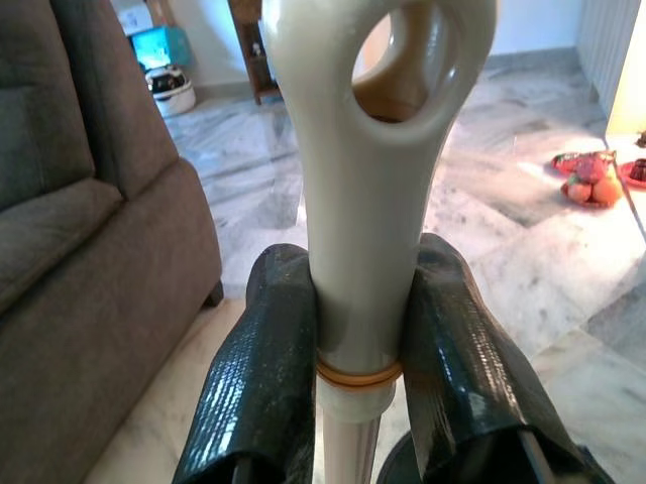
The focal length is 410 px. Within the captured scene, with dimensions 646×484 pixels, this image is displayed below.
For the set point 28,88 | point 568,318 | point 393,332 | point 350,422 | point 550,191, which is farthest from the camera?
point 550,191

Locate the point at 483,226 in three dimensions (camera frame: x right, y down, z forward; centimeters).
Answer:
(49.3, -4.3, 130.5)

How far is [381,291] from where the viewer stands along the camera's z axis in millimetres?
77

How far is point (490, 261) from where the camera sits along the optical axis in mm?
1179

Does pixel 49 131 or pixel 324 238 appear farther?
pixel 49 131

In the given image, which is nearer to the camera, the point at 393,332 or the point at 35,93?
the point at 393,332

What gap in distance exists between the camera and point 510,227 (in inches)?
50.44

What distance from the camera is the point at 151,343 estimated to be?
88.2 centimetres

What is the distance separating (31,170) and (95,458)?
57.2 cm

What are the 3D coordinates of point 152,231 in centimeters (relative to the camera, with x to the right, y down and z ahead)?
(-36.8, -1.8, 85.8)

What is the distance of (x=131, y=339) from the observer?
82.8cm

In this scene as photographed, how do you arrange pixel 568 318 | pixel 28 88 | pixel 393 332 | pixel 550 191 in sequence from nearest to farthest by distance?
pixel 393 332
pixel 28 88
pixel 568 318
pixel 550 191

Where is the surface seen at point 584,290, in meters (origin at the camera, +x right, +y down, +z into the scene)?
(0.651, 0.130, 1.043)

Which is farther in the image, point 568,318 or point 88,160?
point 568,318

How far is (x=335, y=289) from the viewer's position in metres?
0.077

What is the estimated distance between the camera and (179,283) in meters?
0.943

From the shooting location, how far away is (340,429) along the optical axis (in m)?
0.111

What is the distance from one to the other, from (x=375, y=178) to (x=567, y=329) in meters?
1.075

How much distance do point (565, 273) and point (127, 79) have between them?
1.155m

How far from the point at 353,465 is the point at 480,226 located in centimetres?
127.5

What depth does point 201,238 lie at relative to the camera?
100.5 centimetres

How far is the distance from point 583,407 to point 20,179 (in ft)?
3.885

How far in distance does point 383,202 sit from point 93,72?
0.933 meters
